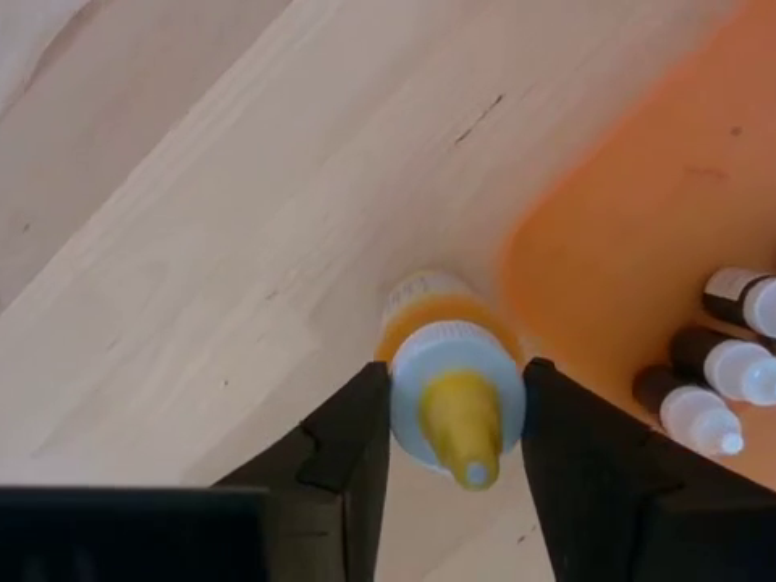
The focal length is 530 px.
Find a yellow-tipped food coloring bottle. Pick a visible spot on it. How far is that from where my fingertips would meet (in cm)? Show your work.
Where the fingertips would meet: pixel (439, 387), depth ≈ 11.0 cm
Yellow-tipped food coloring bottle: pixel (455, 388), depth ≈ 8.7 cm
Forward = object depth - fingertip depth = 8.7 - 11.0 = -2.3 cm
Right of the fingertips ≈ 0.1 cm
Down from the fingertips ≈ -0.4 cm
Straight-line distance = √(forward² + right² + down²) = √((-2.3)² + 0.1² + (-0.4)²) = 2.3 cm
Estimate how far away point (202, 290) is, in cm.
19.0
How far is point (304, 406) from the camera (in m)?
0.20
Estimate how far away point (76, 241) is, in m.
0.19
